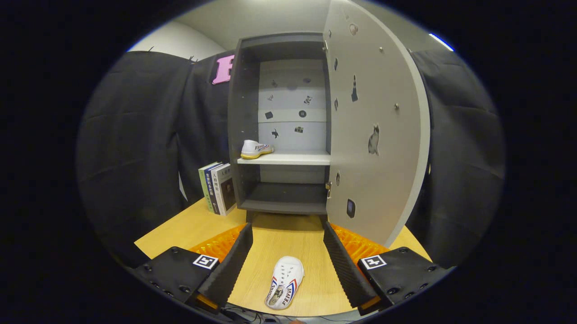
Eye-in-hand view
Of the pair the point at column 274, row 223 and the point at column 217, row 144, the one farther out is the point at column 217, row 144.
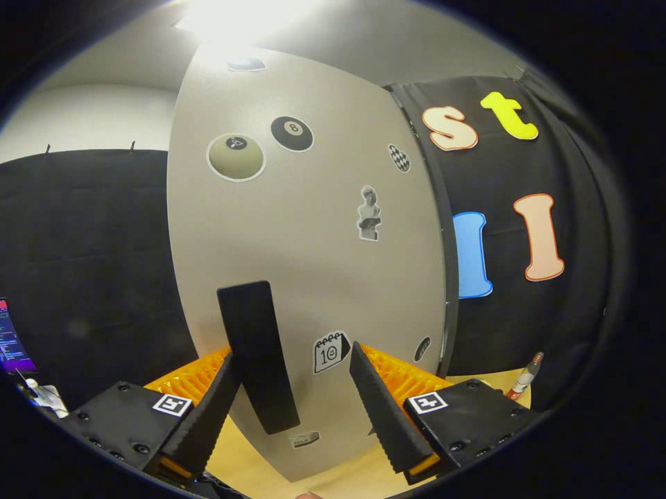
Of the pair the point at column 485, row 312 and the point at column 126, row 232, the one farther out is the point at column 126, row 232.
